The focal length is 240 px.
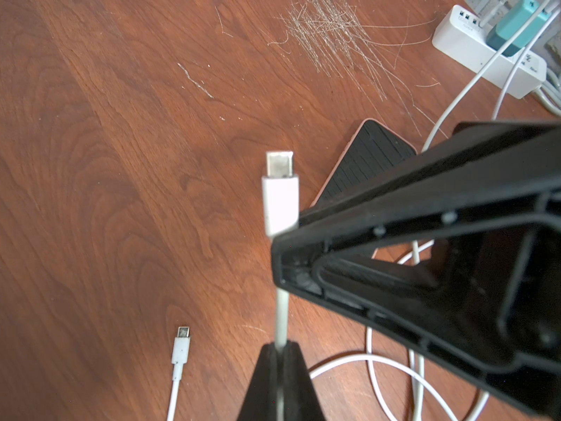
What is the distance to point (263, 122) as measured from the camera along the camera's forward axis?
25.2 cm

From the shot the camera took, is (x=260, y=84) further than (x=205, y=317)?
Yes

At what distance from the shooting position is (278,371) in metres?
0.077

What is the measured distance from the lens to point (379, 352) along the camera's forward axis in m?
0.202

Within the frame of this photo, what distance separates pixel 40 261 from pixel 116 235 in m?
0.052

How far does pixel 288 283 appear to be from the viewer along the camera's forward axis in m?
0.076

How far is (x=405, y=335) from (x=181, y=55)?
30.4cm

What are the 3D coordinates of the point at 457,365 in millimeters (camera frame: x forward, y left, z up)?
(70, -53, -44)

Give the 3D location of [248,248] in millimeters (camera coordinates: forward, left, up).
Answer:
(209, 29, -32)

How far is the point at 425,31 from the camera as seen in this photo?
360 millimetres

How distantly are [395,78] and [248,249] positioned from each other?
11.34 inches

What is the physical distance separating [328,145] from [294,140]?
3.8cm

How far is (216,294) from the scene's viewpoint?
0.192 metres

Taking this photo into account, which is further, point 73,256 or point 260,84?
point 260,84

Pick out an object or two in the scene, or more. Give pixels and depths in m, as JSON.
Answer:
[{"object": "plug", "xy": [281, 189], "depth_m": 0.076}]

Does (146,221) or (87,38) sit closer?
(146,221)

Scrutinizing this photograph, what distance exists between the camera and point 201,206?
0.696 feet

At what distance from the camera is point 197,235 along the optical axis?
0.204 meters
